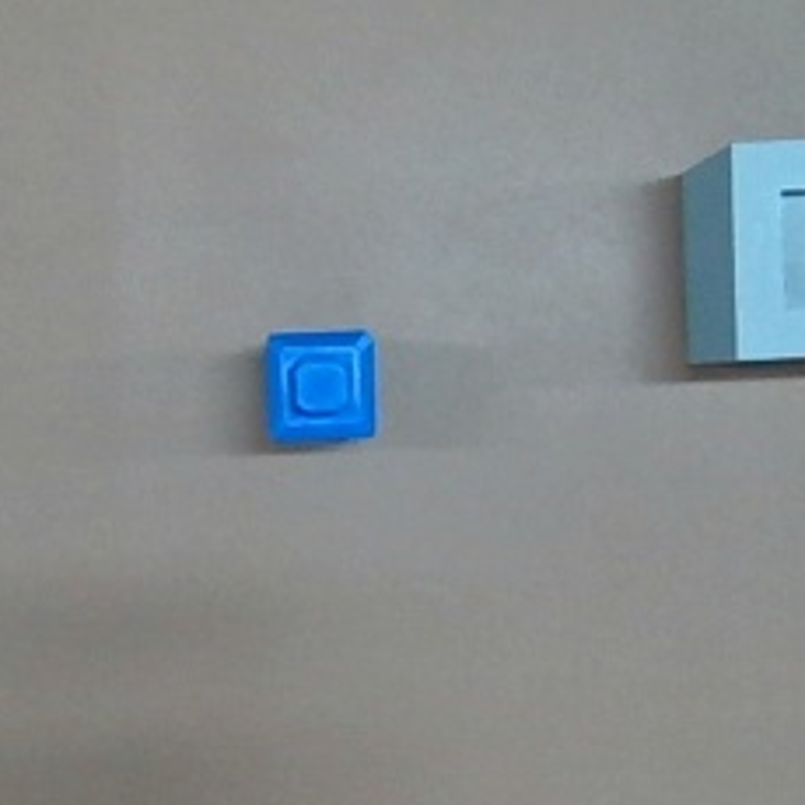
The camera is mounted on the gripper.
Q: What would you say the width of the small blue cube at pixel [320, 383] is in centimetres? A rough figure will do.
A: Maybe 5 centimeters.
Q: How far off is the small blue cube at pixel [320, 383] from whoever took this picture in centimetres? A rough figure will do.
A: I'd estimate 57 centimeters.
